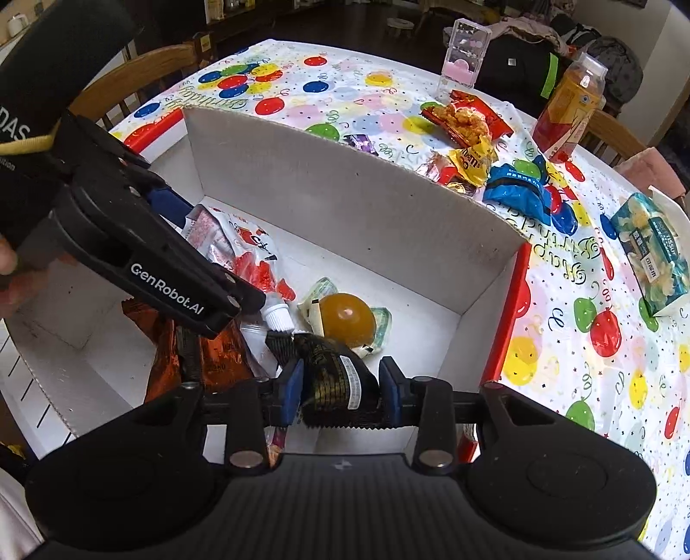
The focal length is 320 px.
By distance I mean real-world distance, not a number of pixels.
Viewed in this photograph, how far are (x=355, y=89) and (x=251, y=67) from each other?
0.654 ft

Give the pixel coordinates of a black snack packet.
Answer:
(337, 379)

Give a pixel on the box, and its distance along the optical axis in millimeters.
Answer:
(345,181), 213 millimeters

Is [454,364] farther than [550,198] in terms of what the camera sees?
No

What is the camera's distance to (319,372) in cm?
13.5

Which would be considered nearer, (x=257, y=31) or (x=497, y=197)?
(x=497, y=197)

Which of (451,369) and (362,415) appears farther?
(451,369)

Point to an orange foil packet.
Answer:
(216, 358)

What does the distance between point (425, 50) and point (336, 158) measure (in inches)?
117.66

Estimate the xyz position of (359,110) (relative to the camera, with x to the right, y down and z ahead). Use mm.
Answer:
(25, -243, 397)

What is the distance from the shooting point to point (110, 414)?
16.8 centimetres

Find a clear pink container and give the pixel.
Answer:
[464, 56]

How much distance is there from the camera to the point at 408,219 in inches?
8.34

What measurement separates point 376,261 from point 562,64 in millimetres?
1891

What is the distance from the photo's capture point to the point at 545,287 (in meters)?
0.283

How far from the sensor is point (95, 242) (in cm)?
8.2

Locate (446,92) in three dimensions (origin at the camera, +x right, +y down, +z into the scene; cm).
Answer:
(16.2, -30.1, 41.6)

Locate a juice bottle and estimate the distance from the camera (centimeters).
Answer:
[569,108], 31.3 centimeters

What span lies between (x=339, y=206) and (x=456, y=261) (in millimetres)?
93

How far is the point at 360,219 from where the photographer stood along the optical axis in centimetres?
23.5

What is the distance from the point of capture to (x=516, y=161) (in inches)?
14.86

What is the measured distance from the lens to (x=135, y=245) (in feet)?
0.297
